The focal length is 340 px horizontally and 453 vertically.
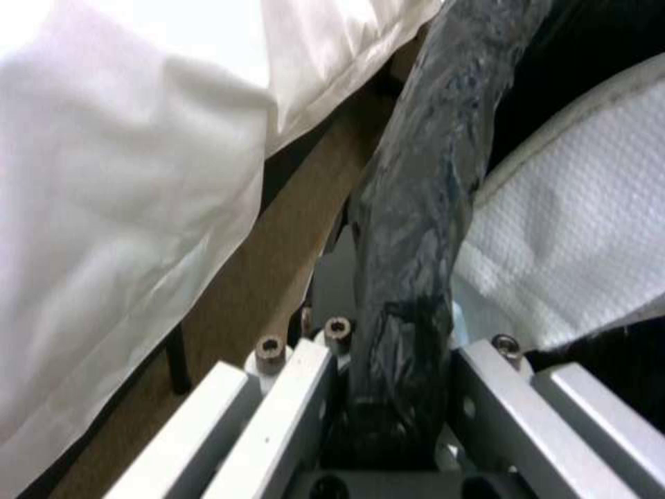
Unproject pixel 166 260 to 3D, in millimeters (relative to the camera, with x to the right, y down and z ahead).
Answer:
(-96, 5, 195)

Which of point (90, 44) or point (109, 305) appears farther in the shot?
point (109, 305)

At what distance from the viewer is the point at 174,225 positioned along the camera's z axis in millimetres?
184

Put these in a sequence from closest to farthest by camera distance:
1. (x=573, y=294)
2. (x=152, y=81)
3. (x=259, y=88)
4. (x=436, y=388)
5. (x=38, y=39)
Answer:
(x=436, y=388), (x=38, y=39), (x=152, y=81), (x=573, y=294), (x=259, y=88)

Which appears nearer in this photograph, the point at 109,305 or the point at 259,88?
the point at 109,305

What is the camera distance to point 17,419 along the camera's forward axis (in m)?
0.149

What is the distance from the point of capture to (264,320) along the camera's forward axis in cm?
64.3

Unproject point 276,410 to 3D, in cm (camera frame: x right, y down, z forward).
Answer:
(-1.2, 2.5, 7.0)

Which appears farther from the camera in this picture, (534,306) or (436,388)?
(534,306)

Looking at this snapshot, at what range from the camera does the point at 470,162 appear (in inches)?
3.19

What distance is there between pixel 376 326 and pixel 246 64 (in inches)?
5.87

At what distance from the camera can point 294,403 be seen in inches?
2.80

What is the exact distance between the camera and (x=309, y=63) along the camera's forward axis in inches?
10.41

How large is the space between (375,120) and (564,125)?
38.04 inches

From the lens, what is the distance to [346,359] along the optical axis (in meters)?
0.092

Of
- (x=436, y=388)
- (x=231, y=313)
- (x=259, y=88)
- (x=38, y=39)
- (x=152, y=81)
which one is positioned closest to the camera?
(x=436, y=388)

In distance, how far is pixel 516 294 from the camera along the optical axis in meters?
0.184

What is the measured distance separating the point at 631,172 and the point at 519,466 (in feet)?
0.466

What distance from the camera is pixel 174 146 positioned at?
0.157m

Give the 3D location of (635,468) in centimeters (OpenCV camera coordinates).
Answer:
(5.5, 3.0, 6.1)

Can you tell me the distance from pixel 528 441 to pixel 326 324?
5.2cm

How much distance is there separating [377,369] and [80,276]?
0.463 ft

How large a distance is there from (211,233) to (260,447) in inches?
7.11
